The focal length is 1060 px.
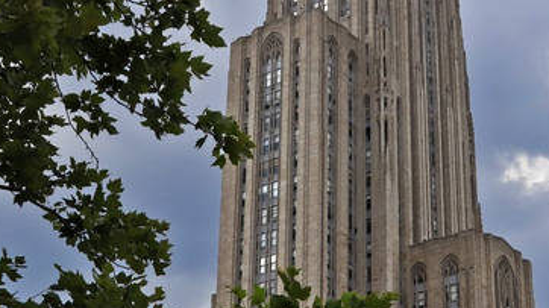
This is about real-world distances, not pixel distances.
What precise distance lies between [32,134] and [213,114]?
1.79 meters

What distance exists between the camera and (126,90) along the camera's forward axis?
34.6 ft

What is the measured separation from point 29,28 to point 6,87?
1761 mm

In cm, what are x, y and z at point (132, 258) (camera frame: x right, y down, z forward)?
(-141, 104, 1054)

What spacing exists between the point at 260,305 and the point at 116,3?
383 cm

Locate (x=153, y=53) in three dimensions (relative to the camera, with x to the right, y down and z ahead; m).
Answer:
(-1.20, -1.00, 10.54)

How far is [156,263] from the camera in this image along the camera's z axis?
10777 millimetres

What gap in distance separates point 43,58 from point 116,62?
4.35ft

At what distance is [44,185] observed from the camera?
10.4m

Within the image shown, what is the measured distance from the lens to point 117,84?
1060 centimetres

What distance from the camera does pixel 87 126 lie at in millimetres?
10850

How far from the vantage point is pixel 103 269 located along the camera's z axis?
388 inches

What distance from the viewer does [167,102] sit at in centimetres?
1054

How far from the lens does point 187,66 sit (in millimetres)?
10395

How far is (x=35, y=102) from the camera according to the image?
31.9ft

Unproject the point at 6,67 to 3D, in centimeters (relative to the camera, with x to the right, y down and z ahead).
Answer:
(-243, -78, 963)
